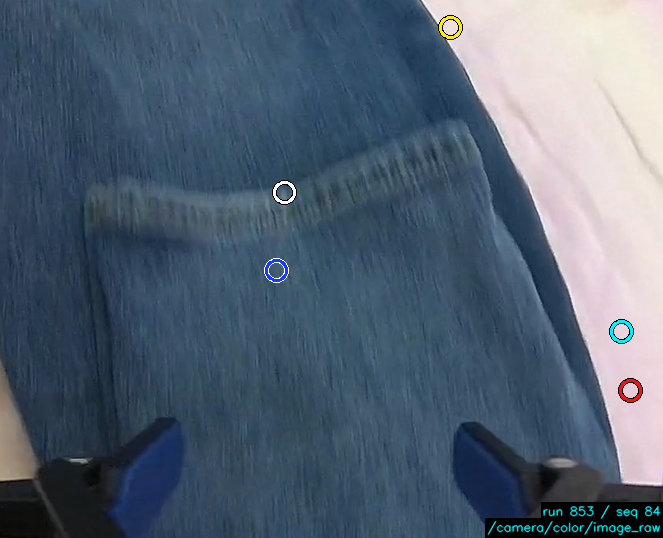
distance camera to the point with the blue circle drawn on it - 22 cm
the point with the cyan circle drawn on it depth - 27 cm
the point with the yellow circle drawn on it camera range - 34 cm
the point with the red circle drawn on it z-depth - 26 cm
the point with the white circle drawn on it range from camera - 23 cm
